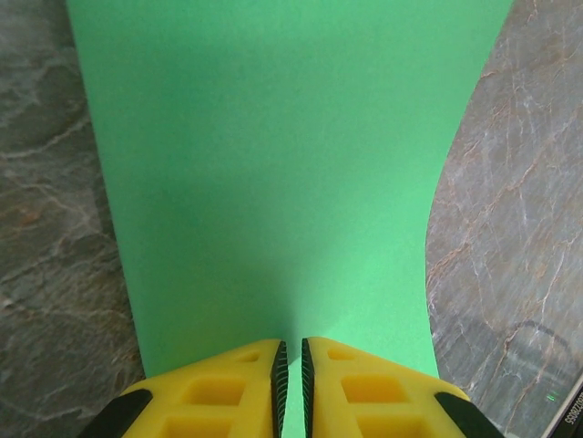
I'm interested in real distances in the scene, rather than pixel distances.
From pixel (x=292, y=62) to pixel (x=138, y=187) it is 0.040 m.
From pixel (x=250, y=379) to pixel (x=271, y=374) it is 0.004 m.
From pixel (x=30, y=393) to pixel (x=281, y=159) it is 0.063 m.
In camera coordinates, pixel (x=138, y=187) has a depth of 0.063 m.
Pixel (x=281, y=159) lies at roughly 0.079 m from the camera.
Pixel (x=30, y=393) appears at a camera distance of 0.061 m.
